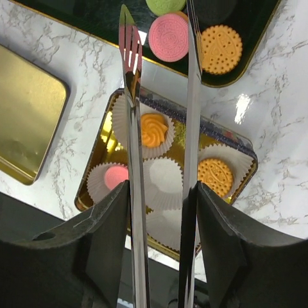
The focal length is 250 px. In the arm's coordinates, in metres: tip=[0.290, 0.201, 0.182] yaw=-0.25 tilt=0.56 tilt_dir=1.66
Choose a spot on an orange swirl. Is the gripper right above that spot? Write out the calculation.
Orange swirl: at (153, 128)
Going straight down, the gripper lands at: (188, 132)
Error right in the picture: about -0.042 m
Error up in the picture: about 0.000 m
Picture right, in the arm's axes = (cos(yaw), sin(yaw)) = (cos(-0.25), sin(-0.25)) = (0.969, -0.247)
Picture up, in the arm's axes = (-sin(yaw), cos(yaw)) = (0.247, 0.969)
Move = error right * picture right + error up * picture up = -0.042 * (0.969, -0.247) + 0.000 * (0.247, 0.969) = (-0.041, 0.010) m
Goal = tip + move = (0.290, 0.201) + (-0.041, 0.010) = (0.249, 0.211) m
Length of the move = sqrt((-0.041)^2 + 0.010^2) = 0.042 m
Lined up (within 0.02 m)? 0.042 >= 0.02, so no
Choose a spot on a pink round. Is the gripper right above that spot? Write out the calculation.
Pink round: at (172, 36)
Going straight down, the gripper lands at: (188, 132)
Error right in the picture: about -0.018 m
Error up in the picture: about 0.096 m
Picture right, in the arm's axes = (cos(yaw), sin(yaw)) = (cos(-0.25), sin(-0.25)) = (0.969, -0.247)
Picture up, in the arm's axes = (-sin(yaw), cos(yaw)) = (0.247, 0.969)
Move = error right * picture right + error up * picture up = -0.018 * (0.969, -0.247) + 0.096 * (0.247, 0.969) = (0.006, 0.097) m
Goal = tip + move = (0.290, 0.201) + (0.006, 0.097) = (0.296, 0.298) m
Length of the move = sqrt(0.006^2 + 0.097^2) = 0.097 m
Lined up (within 0.02 m)? 0.097 >= 0.02, so no
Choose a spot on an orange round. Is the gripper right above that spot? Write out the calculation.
Orange round: at (221, 49)
Going straight down, the gripper lands at: (188, 132)
Error right in the picture: about 0.030 m
Error up in the picture: about 0.085 m
Picture right, in the arm's axes = (cos(yaw), sin(yaw)) = (cos(-0.25), sin(-0.25)) = (0.969, -0.247)
Picture up, in the arm's axes = (-sin(yaw), cos(yaw)) = (0.247, 0.969)
Move = error right * picture right + error up * picture up = 0.030 * (0.969, -0.247) + 0.085 * (0.247, 0.969) = (0.050, 0.075) m
Goal = tip + move = (0.290, 0.201) + (0.050, 0.075) = (0.340, 0.276) m
Length of the move = sqrt(0.050^2 + 0.075^2) = 0.090 m
Lined up (within 0.02 m)? 0.090 >= 0.02, so no
